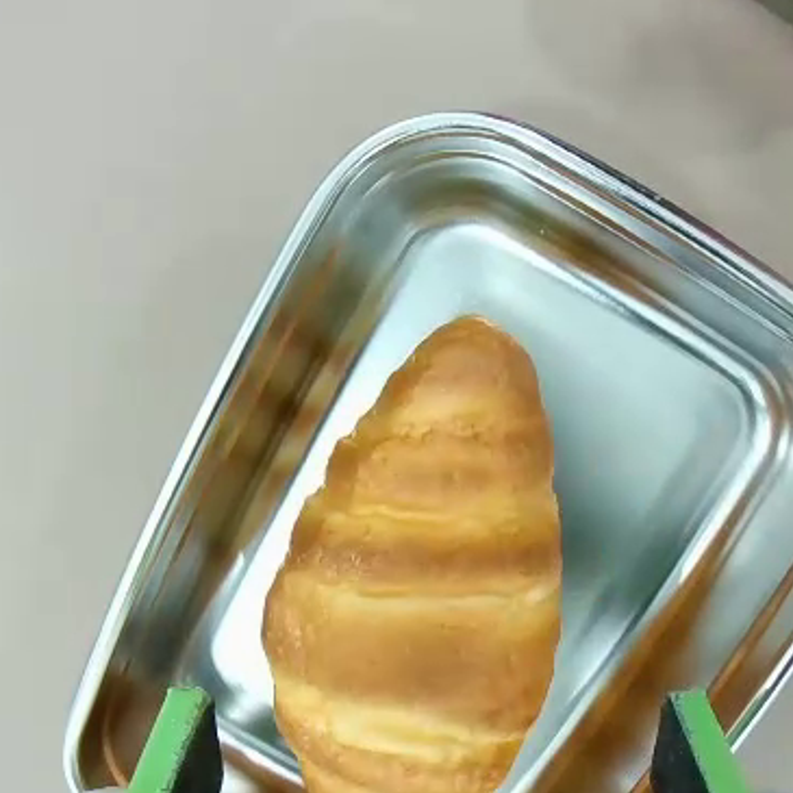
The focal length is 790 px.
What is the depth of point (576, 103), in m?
0.177
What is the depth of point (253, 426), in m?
0.165
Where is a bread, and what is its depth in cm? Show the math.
Pixel: (418, 594)
Edge pixels: (291, 539), (555, 652)
Span in the image = sqrt((555 - 291)**2 + (652 - 539)**2) = 287 px
Real span ~ 6.3 cm
Distance from the camera = focal length * real span / span in the image = 790 * 6.3 / 287 = 17.3 cm
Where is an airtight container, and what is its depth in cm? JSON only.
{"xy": [778, 387], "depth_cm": 17.8}
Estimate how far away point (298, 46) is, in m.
0.178
